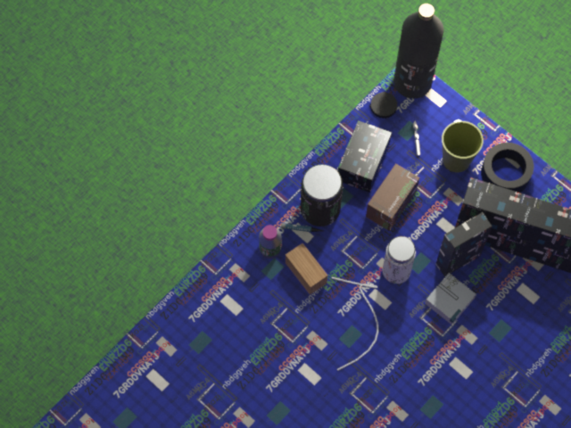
Q: So is the bottle seen at x=417, y=53 further from the camera than 1 m, would you say? Yes or no?
A: yes
Q: Depth reading at the box seen at x=392, y=197? Reply in plain English.
A: Relative to the camera, the box seen at x=392, y=197 sits at a depth of 2.88 m.
Q: Camera distance of the marker seen at x=300, y=227? Reply in plain English.
A: In camera coordinates, the marker seen at x=300, y=227 has a depth of 2.92 m.
Q: Depth reading at the surface at x=349, y=176? Reply in plain English.
A: The scene depth at the surface at x=349, y=176 is 2.93 m.
Q: The surface at x=305, y=283 is how far from the camera? Reply in plain English.
A: The surface at x=305, y=283 appears at a camera distance of 2.85 m.
Q: Which is the more distant of the surface at x=423, y=294 and the surface at x=161, y=176? Reply in plain English.
A: Of the surface at x=423, y=294 and the surface at x=161, y=176, the one with the larger depth is the surface at x=161, y=176.
